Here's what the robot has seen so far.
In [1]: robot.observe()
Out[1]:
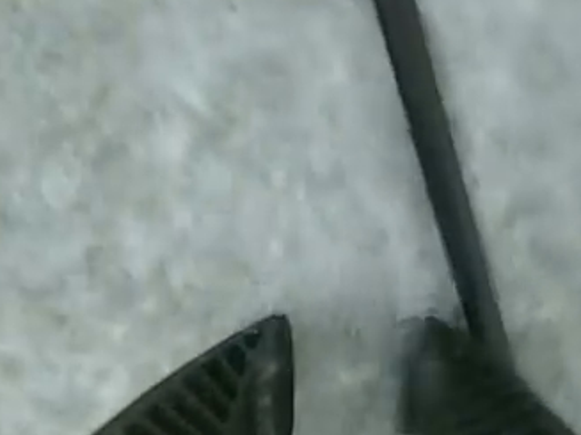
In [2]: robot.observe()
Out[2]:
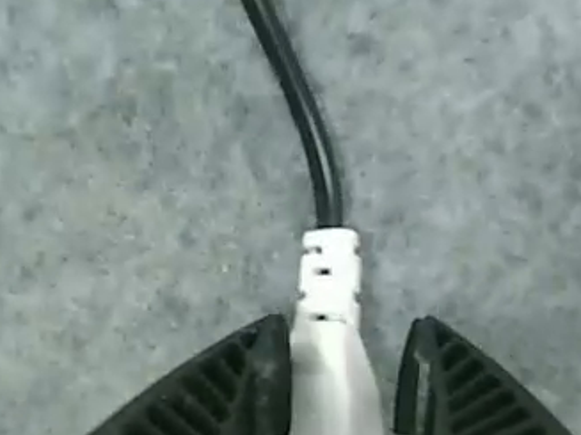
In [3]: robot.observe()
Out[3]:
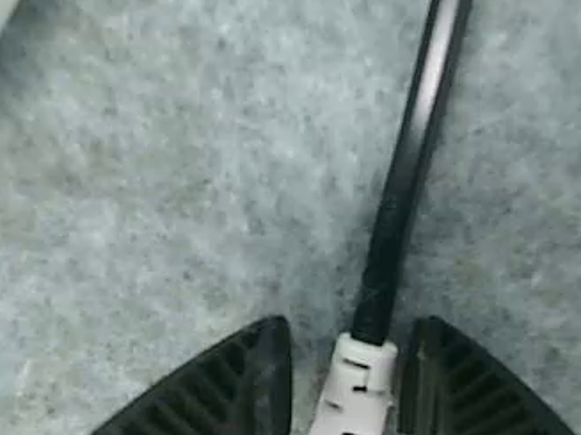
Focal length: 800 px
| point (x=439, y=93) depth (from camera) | 10.8 cm. |
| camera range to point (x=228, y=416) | 10.4 cm. |
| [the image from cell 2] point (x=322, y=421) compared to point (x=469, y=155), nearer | Point (x=322, y=421). |
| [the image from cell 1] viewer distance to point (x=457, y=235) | 11.8 cm. |
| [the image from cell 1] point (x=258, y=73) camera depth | 11.0 cm. |
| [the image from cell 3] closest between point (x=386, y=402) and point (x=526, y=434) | Point (x=526, y=434). |
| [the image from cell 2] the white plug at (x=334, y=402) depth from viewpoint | 11.7 cm. |
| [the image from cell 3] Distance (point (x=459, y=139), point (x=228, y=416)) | 5.0 cm. |
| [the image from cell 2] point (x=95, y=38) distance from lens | 12.8 cm. |
